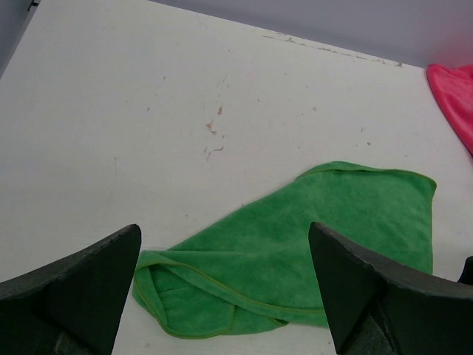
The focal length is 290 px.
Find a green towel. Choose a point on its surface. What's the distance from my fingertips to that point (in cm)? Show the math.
Where the fingertips would meet: pixel (225, 227), depth ≈ 14.8 cm
Green towel: pixel (240, 277), depth ≈ 34.1 cm
Forward = object depth − fingertip depth = 34.1 − 14.8 = 19.3 cm
Right of the fingertips ≈ 0.7 cm
Down from the fingertips ≈ 9.1 cm
Total distance = √(forward² + right² + down²) = √(19.3² + 0.7² + 9.1²) = 21.3 cm
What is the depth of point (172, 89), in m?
0.445
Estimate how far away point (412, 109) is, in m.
0.537
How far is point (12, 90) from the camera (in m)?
0.392
